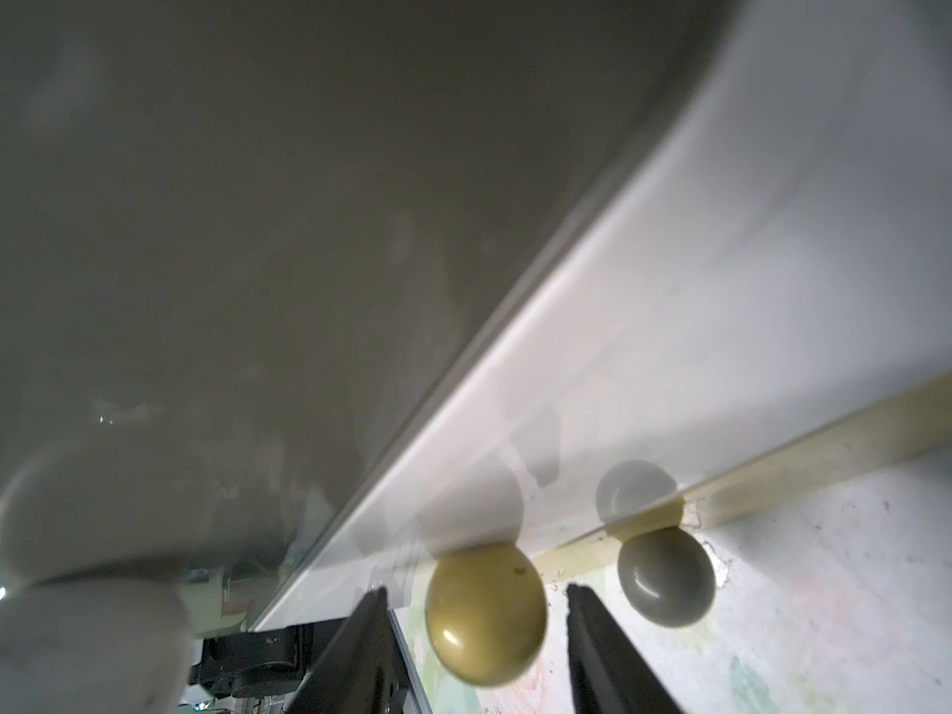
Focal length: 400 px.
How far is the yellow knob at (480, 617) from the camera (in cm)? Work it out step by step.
Real span ≈ 2.6 cm
Opposite edges: (427, 629), (546, 603)
Span in the image = √((546 − 427)² + (629 − 603)²) = 122 px
Distance = focal length × real span / span in the image = 400 × 2.6 / 122 = 8.5 cm
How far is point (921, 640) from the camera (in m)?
0.11
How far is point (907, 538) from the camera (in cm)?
11.0
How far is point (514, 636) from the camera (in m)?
0.08
